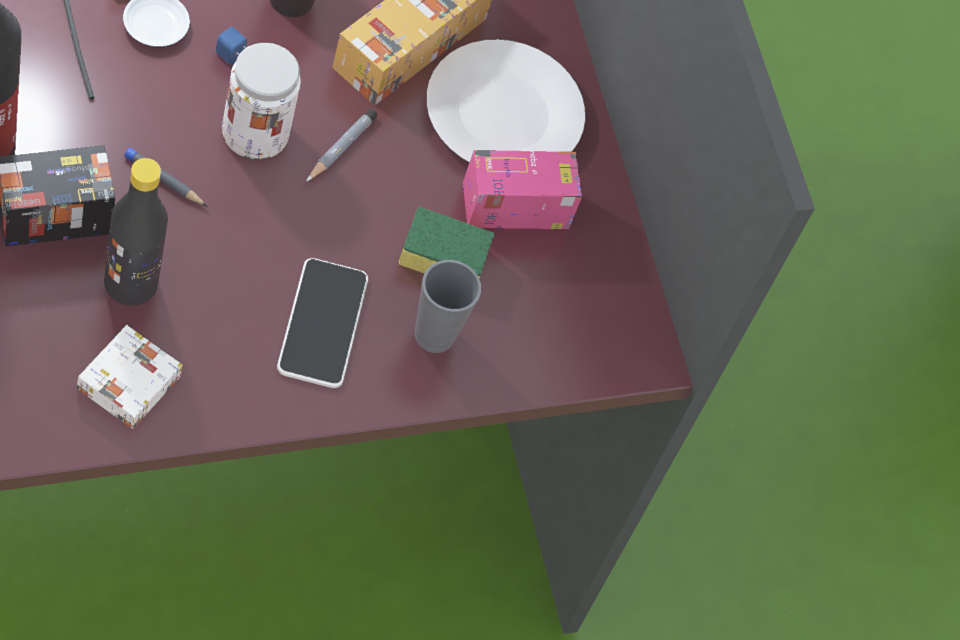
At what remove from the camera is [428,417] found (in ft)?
9.290

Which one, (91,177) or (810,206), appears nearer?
(810,206)

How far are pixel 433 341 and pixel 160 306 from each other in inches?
12.03

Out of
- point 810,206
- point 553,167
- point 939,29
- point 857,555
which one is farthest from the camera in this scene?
point 939,29

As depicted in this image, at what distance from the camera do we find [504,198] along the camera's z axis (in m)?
2.914

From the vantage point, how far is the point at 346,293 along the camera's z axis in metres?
2.881

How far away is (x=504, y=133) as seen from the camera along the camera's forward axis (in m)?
3.035

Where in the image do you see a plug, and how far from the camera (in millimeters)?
(230, 45), 2986 millimeters

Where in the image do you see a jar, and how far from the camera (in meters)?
[261,101], 2.856 meters

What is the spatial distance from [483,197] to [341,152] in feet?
0.609

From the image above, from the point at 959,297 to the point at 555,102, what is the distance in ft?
3.583

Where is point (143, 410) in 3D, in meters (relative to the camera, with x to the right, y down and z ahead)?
(-0.362, 0.097, 2.749)

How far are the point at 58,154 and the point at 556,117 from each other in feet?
1.993

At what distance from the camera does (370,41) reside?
298.2cm

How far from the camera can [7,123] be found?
9.157 ft

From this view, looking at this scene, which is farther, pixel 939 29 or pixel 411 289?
pixel 939 29

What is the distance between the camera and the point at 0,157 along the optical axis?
9.198 feet

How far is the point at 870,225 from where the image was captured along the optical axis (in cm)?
395.3

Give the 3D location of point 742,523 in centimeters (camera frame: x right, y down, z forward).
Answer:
(37.5, 29.1, 365.3)
